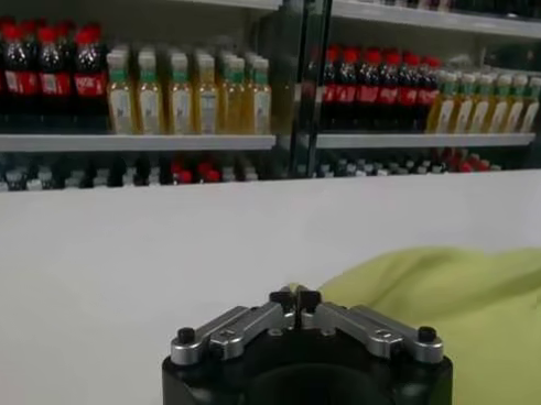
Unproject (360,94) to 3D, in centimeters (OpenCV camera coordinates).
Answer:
(26.8, -32.1, 108.1)

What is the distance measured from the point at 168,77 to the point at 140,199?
60.4 cm

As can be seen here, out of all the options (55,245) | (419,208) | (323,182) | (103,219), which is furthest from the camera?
(323,182)

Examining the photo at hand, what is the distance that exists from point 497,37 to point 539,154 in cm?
50.3

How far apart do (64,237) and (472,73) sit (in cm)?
131.9

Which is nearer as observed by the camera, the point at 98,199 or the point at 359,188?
the point at 98,199

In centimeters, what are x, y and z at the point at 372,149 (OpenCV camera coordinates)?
(39.0, -20.3, 138.5)

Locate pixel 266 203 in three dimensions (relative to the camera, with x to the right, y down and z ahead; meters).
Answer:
(-0.006, 0.001, 0.464)

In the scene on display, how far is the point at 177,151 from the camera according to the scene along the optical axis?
111.3 centimetres

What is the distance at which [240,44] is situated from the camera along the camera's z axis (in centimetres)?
120.8

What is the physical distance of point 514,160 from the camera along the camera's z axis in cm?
139.9

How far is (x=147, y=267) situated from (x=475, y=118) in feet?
4.11

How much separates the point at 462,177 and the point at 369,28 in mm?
889

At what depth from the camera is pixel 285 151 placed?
989mm

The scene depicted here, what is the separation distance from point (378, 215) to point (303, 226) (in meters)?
0.11

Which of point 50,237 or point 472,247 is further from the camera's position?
point 472,247

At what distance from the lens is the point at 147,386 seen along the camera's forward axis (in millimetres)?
218

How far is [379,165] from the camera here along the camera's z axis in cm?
132.0

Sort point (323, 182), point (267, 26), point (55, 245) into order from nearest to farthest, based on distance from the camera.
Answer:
point (55, 245)
point (323, 182)
point (267, 26)

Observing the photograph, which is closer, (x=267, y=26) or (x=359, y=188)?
(x=359, y=188)

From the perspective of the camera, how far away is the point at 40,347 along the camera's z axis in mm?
237

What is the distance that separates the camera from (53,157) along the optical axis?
1.09 meters

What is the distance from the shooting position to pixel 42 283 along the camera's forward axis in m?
0.29
